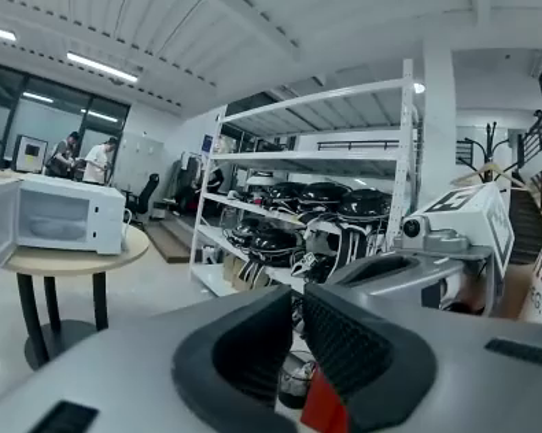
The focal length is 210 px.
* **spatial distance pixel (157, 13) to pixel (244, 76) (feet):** 5.6
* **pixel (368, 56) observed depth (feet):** 6.2
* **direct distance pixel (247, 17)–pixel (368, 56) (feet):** 4.9
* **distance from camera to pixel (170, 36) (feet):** 7.1
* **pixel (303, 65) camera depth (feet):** 7.7
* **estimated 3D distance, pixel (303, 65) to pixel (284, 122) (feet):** 3.8
